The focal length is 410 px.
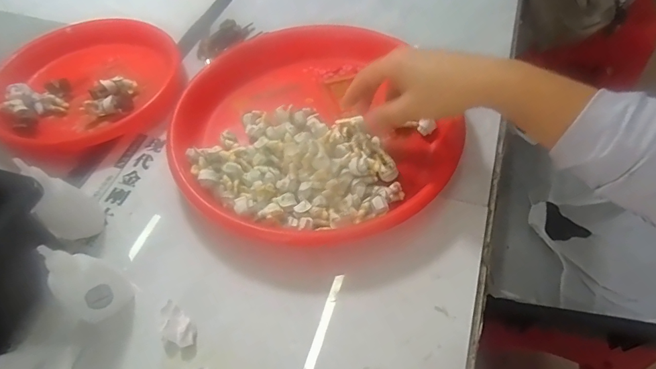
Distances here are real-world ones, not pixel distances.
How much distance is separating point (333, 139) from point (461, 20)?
0.283 metres

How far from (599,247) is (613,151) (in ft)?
1.353

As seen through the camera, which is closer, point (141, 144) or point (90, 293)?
point (90, 293)

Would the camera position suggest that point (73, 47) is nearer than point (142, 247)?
No

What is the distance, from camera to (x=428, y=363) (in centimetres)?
31.0

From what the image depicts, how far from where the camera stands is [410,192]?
393mm

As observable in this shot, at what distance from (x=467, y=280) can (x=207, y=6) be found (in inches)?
21.27

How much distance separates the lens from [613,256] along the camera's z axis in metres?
0.609

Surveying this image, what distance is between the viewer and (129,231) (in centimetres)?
39.1

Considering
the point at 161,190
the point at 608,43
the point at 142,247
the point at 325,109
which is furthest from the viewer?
the point at 608,43

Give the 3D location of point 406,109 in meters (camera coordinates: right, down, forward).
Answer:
(0.067, -0.064, 0.350)

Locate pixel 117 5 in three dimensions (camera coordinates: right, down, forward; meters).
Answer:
(-0.325, -0.277, 0.635)

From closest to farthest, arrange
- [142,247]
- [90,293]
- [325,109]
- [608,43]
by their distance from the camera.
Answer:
1. [90,293]
2. [142,247]
3. [325,109]
4. [608,43]

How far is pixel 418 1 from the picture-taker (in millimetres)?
578

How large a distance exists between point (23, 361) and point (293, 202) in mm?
245

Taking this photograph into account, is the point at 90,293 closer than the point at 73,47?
Yes

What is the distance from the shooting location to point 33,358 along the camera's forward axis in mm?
320

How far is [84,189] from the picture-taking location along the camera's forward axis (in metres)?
0.416

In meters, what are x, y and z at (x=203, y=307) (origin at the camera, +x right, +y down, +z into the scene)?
(-0.102, 0.101, 0.337)

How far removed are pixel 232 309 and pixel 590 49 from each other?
38.56 inches

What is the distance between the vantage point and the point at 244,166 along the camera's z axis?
1.336 ft

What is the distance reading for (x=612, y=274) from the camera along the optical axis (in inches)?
24.10

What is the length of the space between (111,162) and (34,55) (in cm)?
18.8
